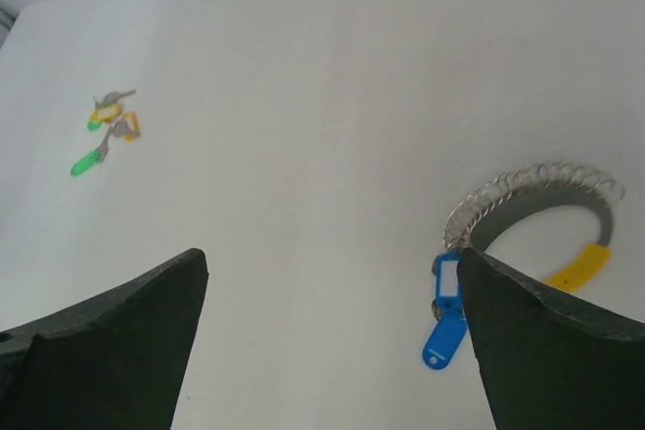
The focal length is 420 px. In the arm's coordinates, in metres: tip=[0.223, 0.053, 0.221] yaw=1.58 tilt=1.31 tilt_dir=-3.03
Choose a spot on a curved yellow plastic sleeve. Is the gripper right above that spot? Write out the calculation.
Curved yellow plastic sleeve: at (573, 276)
Going straight down, the gripper lands at: (423, 329)
Gap right in the picture: about 0.117 m
Gap up in the picture: about 0.034 m
Picture right, in the arm's axes = (cos(yaw), sin(yaw)) = (cos(1.58), sin(1.58)) = (-0.009, 1.000)
Picture up, in the arm's axes = (-sin(yaw), cos(yaw)) = (-1.000, -0.009)
Move = gap right * picture right + gap up * picture up = 0.117 * (-0.009, 1.000) + 0.034 * (-1.000, -0.009) = (-0.035, 0.117) m
Goal = tip + move = (0.223, 0.053) + (-0.035, 0.117) = (0.188, 0.170) m
Length of the move = sqrt((-0.035)^2 + 0.117^2) = 0.122 m
Lined up (within 0.02 m)? 0.122 >= 0.02, so no
